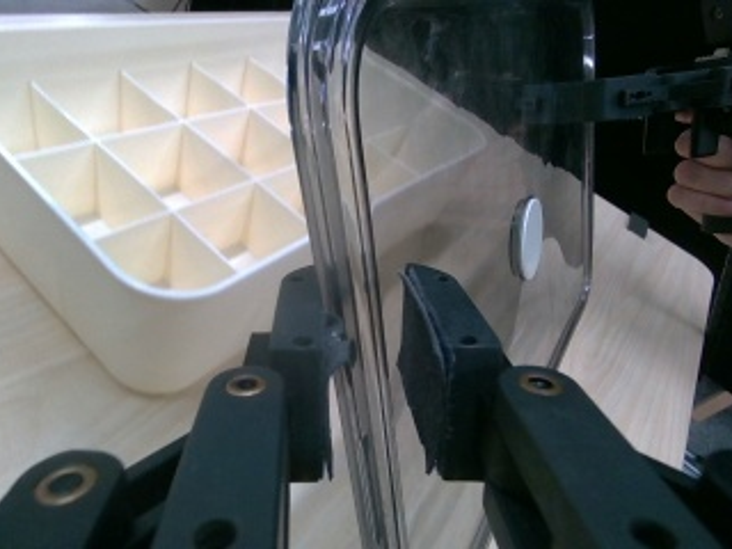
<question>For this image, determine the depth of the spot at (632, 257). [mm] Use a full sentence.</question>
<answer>In this image, the depth of the spot at (632, 257) is roughly 505 mm.</answer>
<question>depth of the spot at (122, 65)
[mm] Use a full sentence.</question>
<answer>In this image, the depth of the spot at (122, 65) is roughly 299 mm.</answer>
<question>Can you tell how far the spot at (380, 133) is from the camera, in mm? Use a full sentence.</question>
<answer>The spot at (380, 133) appears at a camera distance of 139 mm.</answer>
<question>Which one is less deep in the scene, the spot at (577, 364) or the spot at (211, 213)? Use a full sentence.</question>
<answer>Looking at the spot at (577, 364) and the spot at (211, 213), the camera sits closer to the spot at (211, 213).</answer>
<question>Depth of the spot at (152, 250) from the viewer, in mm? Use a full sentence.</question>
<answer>From where the picture was taken, the spot at (152, 250) is about 229 mm away.</answer>
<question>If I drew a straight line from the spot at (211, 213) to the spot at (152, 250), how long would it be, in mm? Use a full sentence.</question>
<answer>Going straight from the spot at (211, 213) to the spot at (152, 250) covers 39 mm.</answer>
